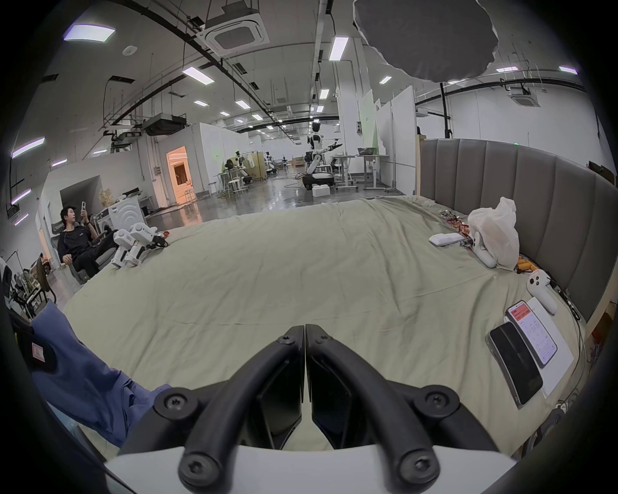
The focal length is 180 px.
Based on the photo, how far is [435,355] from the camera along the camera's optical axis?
202 millimetres

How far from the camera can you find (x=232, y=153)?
612.3 centimetres

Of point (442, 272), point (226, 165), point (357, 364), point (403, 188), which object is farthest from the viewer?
point (226, 165)

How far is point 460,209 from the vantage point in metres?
0.639

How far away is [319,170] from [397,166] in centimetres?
193.3

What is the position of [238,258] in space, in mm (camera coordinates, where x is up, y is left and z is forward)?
(-33, 222, 544)

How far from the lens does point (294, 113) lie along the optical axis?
6041 millimetres

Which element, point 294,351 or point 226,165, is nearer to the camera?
point 294,351

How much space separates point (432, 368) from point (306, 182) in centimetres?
406.8

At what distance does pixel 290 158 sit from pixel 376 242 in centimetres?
675.8

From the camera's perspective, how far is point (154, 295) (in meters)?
0.391

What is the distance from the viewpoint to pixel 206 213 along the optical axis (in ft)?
12.456

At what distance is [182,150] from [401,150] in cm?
732.2

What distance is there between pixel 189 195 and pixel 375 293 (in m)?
7.499

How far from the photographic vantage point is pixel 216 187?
6.007m

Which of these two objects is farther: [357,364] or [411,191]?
[411,191]

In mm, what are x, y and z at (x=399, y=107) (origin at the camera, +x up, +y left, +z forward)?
(2252, -1443, 2143)

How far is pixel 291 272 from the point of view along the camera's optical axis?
0.447m

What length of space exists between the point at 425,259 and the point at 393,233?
0.555ft

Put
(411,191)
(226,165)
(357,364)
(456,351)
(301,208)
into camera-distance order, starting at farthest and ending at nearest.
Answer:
(226,165) > (411,191) > (301,208) > (456,351) > (357,364)

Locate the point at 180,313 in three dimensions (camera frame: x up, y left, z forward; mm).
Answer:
(-151, 295, 334)

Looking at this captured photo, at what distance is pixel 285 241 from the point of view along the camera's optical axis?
0.612 m

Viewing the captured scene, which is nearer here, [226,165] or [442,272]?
[442,272]
